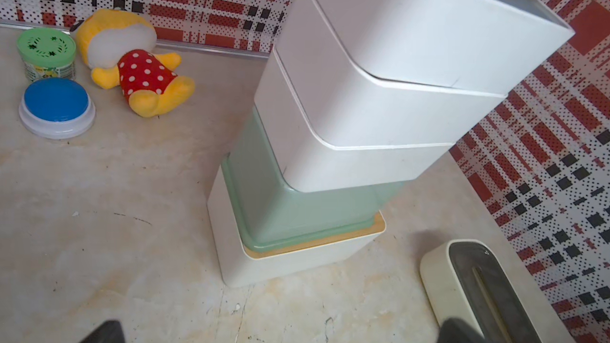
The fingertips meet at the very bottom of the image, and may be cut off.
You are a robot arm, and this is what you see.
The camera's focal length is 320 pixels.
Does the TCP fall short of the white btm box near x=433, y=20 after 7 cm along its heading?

Yep.

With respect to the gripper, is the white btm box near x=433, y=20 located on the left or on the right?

Right, as far as I can tell.

